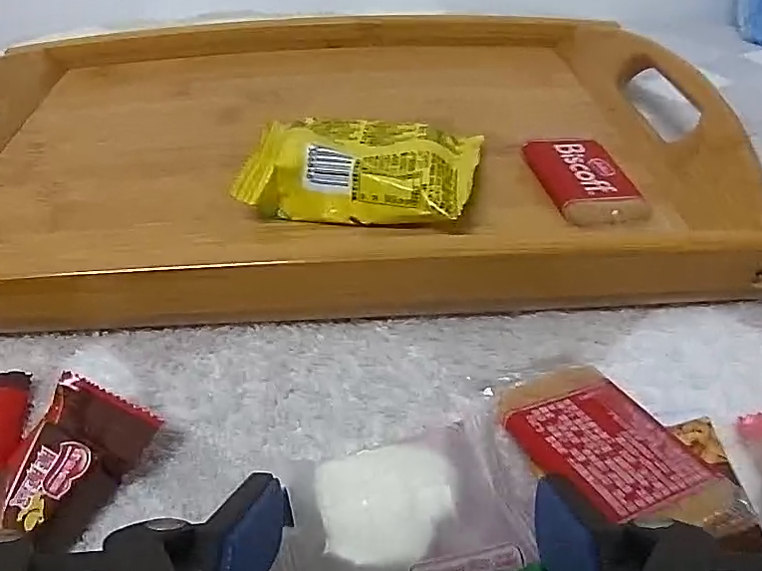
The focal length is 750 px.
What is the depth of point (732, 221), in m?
0.255
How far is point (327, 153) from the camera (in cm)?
25.9
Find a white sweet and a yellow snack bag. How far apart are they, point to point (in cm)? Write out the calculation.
White sweet: at (385, 502), depth ≈ 18.7 cm
Yellow snack bag: at (314, 169), depth ≈ 25.8 cm
Difference across the image ≈ 10.3 cm
Depth difference = 25.8 - 18.7 = 7.1 cm
Straight-line distance = √(difference across the image² + depth difference²) = √(10.3² + 7.1²) = 12.5 cm
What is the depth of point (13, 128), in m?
0.338
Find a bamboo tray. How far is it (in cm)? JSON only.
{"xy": [87, 210], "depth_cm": 27.4}
